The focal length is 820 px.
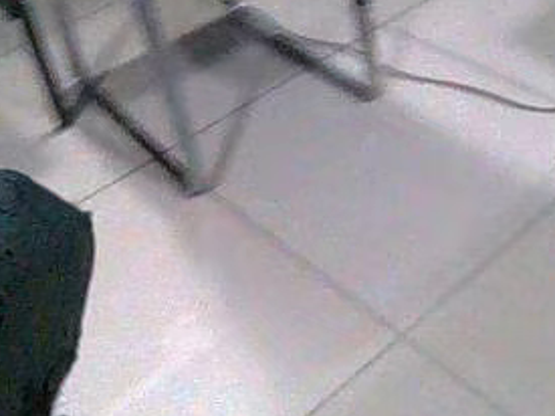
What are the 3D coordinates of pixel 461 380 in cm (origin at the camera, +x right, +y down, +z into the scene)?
(21.9, 20.4, 99.0)

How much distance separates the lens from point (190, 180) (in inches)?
50.50

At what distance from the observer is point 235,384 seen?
1037 millimetres

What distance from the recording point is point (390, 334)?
1050 mm

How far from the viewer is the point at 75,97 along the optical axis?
60.32 inches

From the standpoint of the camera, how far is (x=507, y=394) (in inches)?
38.08

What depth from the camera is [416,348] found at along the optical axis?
40.55 inches

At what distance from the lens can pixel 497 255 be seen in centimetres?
110.9

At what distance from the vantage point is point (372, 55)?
1.324 metres

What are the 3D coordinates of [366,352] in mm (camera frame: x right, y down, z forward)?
(111, 179, 1039)

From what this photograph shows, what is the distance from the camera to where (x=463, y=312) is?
41.54 inches

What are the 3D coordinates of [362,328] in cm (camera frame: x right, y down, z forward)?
(10.9, 15.2, 106.5)
